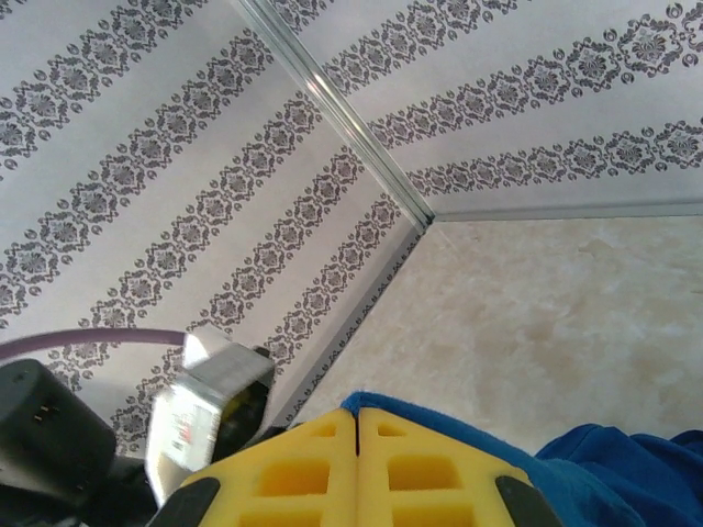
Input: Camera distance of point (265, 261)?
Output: 80.2 cm
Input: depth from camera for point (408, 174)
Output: 90.2 cm
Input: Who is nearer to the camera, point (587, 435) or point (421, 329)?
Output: point (587, 435)
